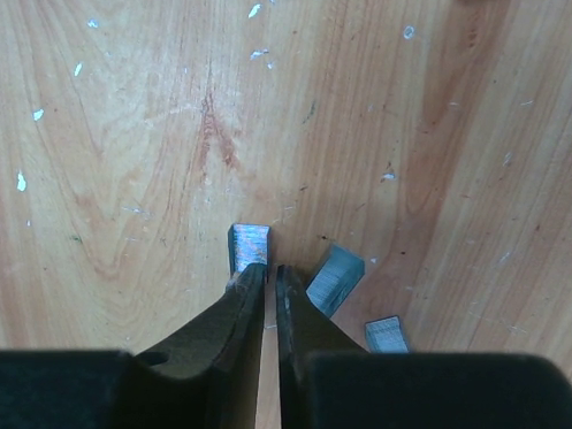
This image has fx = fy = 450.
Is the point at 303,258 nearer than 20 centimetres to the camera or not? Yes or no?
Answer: yes
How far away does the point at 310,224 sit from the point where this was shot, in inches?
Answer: approximately 5.6 inches
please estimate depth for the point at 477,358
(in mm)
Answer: approximately 34 millimetres
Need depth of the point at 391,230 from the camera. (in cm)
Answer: approximately 14.0 centimetres
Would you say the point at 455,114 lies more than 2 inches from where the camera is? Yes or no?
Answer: yes
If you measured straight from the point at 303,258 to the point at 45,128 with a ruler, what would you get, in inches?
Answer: approximately 3.6 inches
